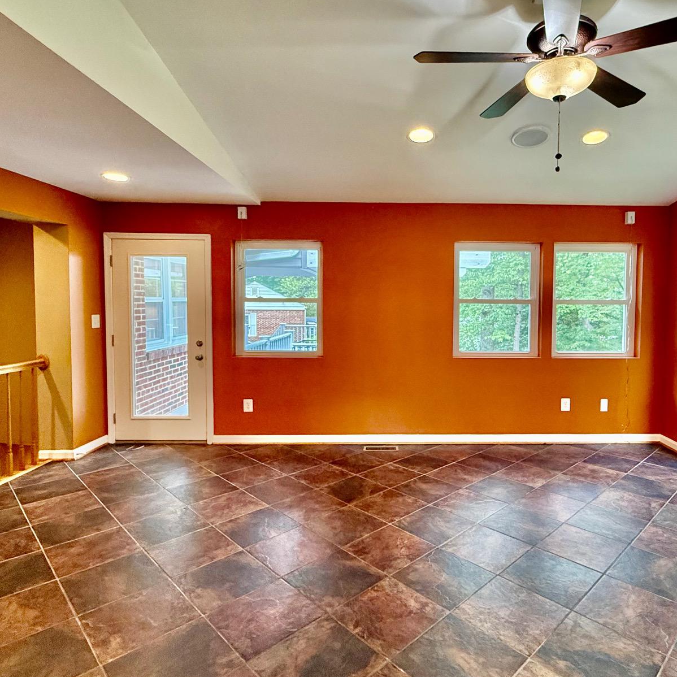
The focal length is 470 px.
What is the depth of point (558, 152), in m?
2.060
